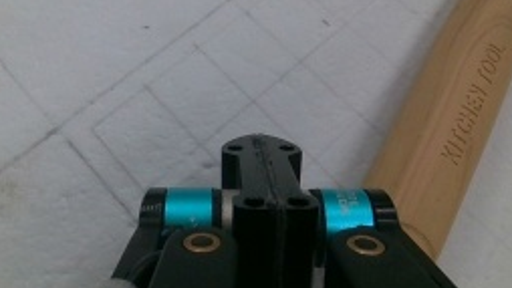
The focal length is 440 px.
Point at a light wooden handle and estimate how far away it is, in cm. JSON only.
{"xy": [428, 158], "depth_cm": 9.5}
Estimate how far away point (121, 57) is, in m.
0.131
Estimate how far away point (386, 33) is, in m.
0.135
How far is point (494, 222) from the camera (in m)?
0.113
